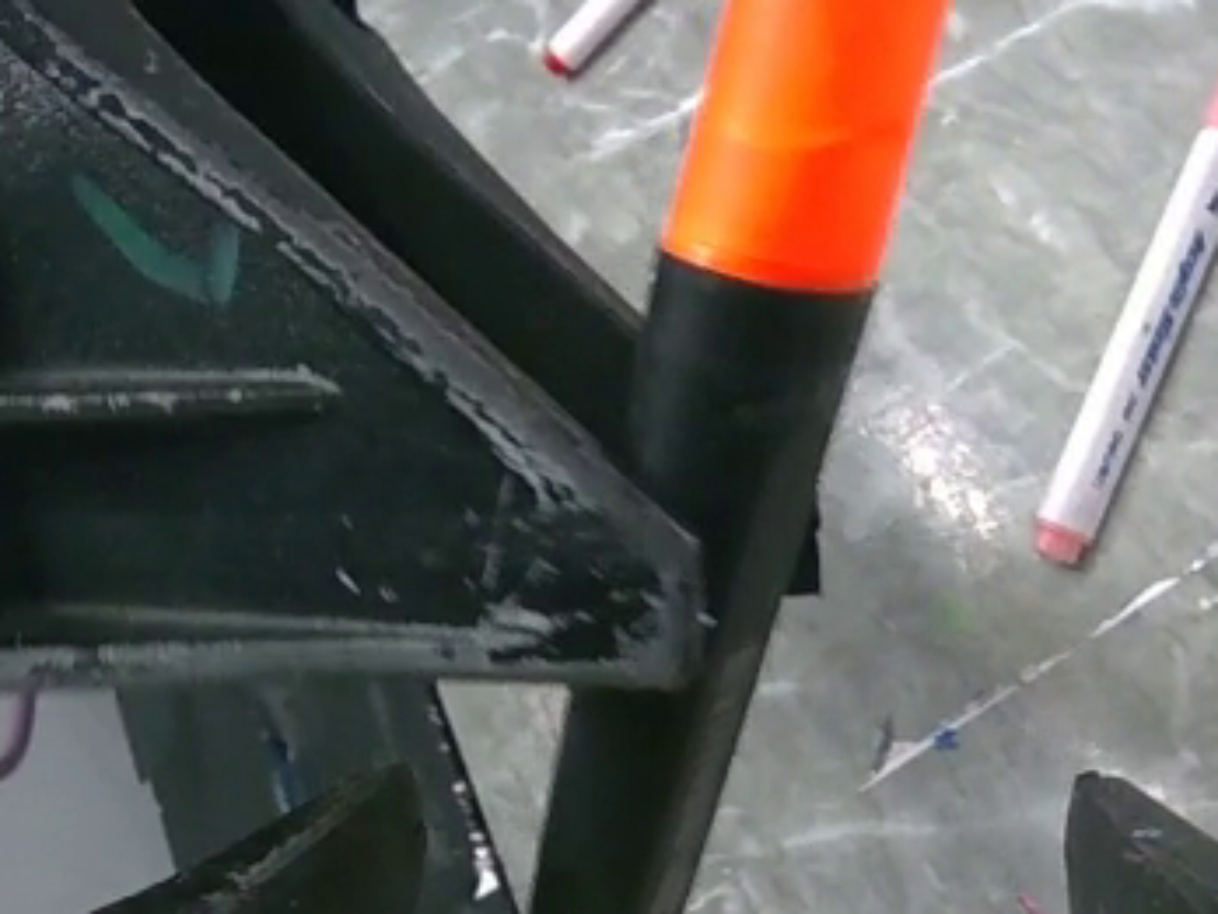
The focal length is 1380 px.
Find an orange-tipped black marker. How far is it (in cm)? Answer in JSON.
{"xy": [817, 82], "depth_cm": 10.2}
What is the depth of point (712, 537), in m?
0.115
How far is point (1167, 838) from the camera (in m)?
0.121
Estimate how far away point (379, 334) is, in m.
0.108
